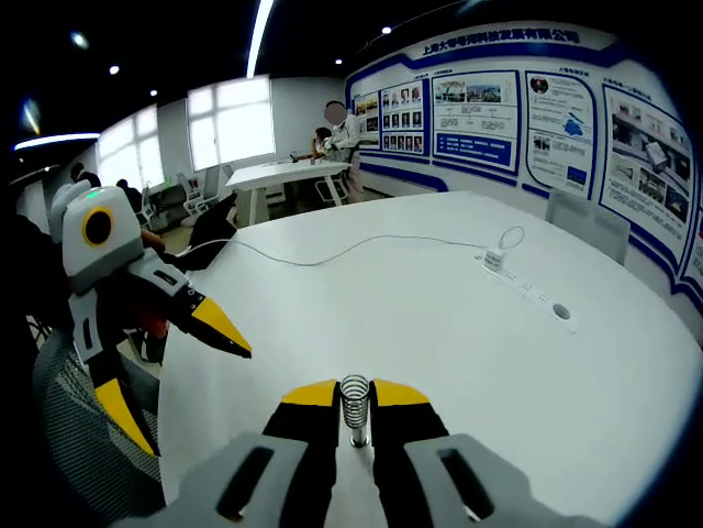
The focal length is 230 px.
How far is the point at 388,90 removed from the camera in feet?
9.01

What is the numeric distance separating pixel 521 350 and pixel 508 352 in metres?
0.02

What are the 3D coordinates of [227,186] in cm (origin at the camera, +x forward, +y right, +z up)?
(166.5, -109.3, 72.7)

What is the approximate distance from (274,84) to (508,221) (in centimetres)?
469.9

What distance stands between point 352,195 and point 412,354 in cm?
251.5

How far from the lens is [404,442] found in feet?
0.19

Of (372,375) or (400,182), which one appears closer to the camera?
(372,375)

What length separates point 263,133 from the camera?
3585 mm

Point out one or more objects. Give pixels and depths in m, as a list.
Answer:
- pin (357,441): 0.159 m

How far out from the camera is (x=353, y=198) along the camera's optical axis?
2590mm

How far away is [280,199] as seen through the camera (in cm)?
421.9

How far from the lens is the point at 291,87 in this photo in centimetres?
331.5

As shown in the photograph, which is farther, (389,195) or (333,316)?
(389,195)

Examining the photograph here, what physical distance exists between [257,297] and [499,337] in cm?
36.9

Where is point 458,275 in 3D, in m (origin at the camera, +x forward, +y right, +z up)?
(0.390, 0.185, -0.007)

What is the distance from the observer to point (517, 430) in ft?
0.48

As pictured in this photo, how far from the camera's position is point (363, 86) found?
321.2cm

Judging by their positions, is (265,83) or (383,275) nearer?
(383,275)
